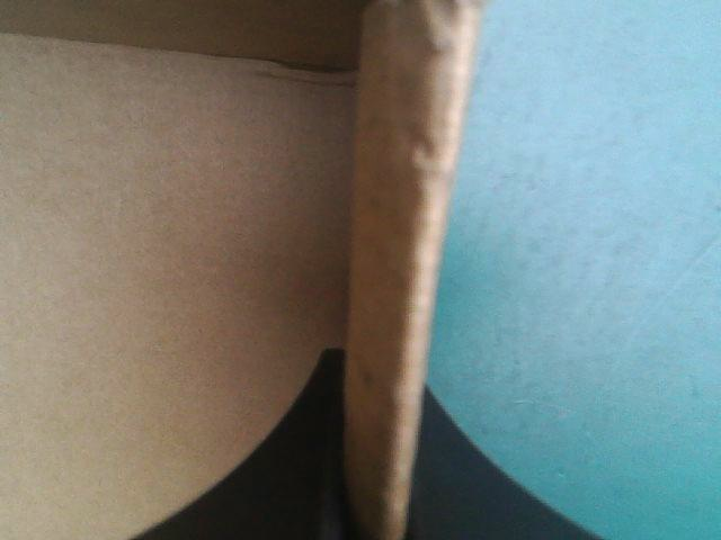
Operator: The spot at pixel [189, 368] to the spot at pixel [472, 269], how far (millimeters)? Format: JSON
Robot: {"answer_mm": 86}
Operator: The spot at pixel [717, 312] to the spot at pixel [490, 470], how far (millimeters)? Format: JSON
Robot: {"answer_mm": 124}
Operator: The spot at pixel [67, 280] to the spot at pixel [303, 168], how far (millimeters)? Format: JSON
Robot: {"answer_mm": 74}
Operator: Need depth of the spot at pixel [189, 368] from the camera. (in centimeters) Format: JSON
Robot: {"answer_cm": 16.0}
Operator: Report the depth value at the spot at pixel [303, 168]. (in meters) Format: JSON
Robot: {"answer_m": 0.148}
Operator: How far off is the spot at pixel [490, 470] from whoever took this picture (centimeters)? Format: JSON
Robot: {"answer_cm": 7.6}
